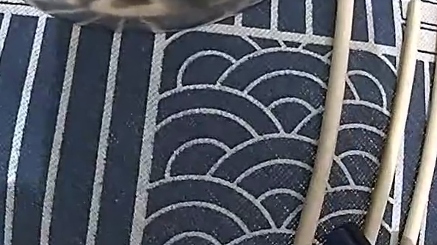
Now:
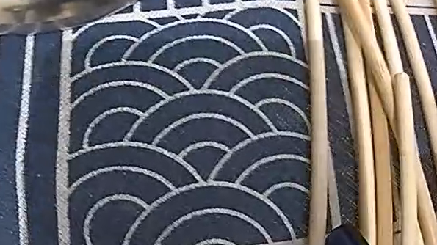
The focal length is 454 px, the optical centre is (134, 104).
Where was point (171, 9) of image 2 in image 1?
[273, 30]
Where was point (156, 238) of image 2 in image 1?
out of view
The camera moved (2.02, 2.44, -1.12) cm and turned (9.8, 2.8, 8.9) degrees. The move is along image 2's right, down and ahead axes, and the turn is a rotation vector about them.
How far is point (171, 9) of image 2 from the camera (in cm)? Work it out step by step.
Same point in image 1: (273, 30)
Lens distortion: too large to triangulate
Depth by eye ≈ 13.9 cm
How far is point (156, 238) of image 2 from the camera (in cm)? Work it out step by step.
Same point in image 1: out of view, so can't triangulate
Depth by eye ≈ 11.4 cm
